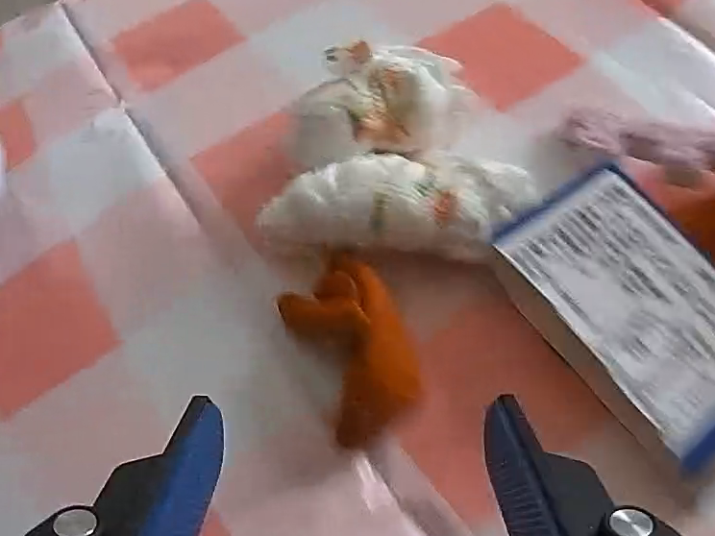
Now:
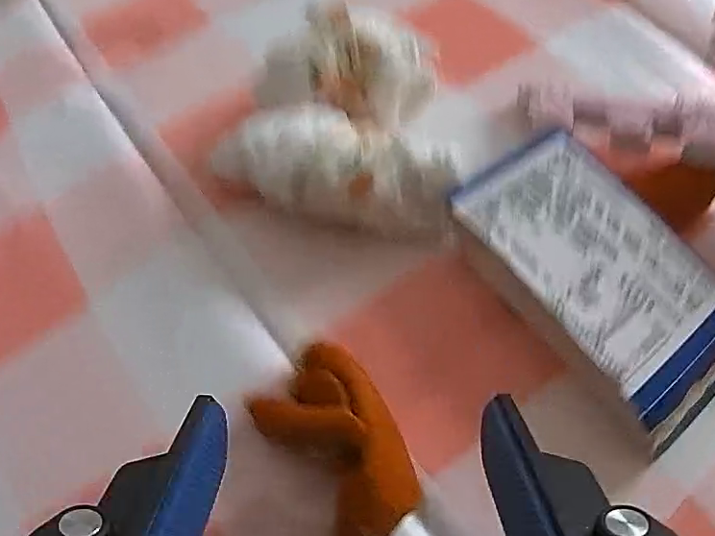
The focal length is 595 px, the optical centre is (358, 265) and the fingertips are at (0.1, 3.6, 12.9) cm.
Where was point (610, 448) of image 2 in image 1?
[649, 494]
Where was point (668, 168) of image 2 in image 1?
out of view
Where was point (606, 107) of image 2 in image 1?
[655, 135]
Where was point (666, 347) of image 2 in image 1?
[712, 395]
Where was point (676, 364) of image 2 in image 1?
out of view
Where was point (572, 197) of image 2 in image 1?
[619, 237]
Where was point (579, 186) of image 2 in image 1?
[628, 226]
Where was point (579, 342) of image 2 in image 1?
[625, 392]
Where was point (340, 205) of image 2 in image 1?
[379, 246]
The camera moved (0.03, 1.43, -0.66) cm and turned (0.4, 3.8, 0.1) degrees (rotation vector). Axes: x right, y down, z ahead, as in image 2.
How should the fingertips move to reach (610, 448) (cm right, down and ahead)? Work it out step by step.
Same point in image 1: (649, 494)
Lens distortion: too large to triangulate
Depth ≈ 15.9 cm
Right of the camera ≈ 7.5 cm
Down from the camera ≈ 5.4 cm
From the fingertips = (right, down, depth) - fingertips = (7.5, 5.4, 15.9) - (0.1, 3.6, 12.9) = (7.4, 1.8, 3.0) cm
Between the fingers? no
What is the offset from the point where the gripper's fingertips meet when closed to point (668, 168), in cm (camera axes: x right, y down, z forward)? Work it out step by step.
Same point in image 1: out of view, so can't triangulate
Depth ≈ 19.5 cm
Right of the camera ≈ 11.4 cm
Down from the camera ≈ -3.6 cm
From the fingertips = (right, down, depth) - fingertips = (11.4, -3.6, 19.5) - (0.1, 3.6, 12.9) = (11.3, -7.2, 6.6) cm
Between the fingers? no
